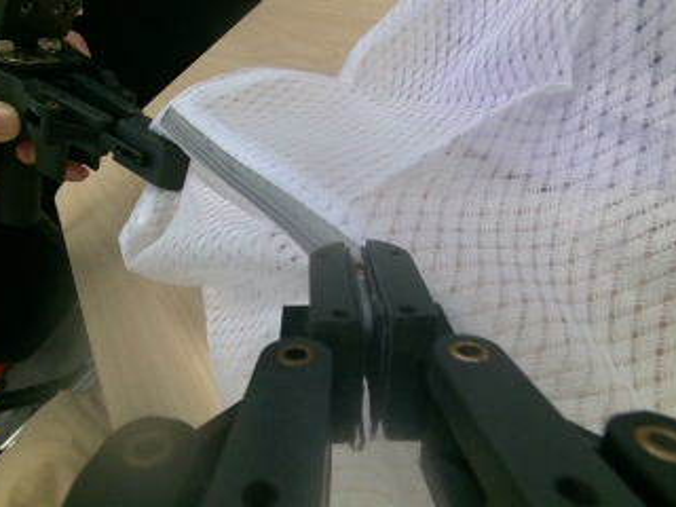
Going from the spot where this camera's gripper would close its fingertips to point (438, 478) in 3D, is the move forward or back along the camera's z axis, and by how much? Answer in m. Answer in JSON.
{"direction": "back", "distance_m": 0.045}

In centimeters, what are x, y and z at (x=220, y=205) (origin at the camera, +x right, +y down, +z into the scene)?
(-4.9, -2.0, 19.1)

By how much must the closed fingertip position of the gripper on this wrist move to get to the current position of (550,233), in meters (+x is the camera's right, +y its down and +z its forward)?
(0.069, -0.013, 0.047)

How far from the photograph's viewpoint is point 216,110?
200 mm

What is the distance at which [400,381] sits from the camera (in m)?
0.078

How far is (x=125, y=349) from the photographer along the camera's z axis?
0.255 m

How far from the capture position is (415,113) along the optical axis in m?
0.217

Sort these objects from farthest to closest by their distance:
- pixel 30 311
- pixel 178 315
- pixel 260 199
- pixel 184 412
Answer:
1. pixel 30 311
2. pixel 178 315
3. pixel 184 412
4. pixel 260 199

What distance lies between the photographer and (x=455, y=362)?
0.067 metres

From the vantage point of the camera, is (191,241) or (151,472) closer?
(151,472)

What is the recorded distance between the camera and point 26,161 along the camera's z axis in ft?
0.759

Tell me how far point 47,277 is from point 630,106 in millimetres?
1244

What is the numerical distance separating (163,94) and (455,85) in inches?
14.35

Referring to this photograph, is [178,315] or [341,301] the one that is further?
[178,315]

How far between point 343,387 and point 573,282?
0.098 m

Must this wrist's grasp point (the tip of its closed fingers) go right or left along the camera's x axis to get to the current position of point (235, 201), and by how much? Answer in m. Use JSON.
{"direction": "left", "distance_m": 0.046}

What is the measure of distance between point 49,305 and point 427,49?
1.199 meters

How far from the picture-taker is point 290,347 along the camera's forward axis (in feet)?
0.231

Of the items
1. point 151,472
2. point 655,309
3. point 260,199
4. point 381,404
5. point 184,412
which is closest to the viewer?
point 151,472

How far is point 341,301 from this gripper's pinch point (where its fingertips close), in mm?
32

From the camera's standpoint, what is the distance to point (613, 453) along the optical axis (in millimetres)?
56

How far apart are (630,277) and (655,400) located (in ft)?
0.147

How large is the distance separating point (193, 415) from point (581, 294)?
0.163 m

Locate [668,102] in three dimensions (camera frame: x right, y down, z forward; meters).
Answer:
(0.105, -0.048, 0.150)

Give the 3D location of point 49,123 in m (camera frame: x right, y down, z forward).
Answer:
(-0.128, -0.058, 0.196)

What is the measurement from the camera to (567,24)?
0.548 ft
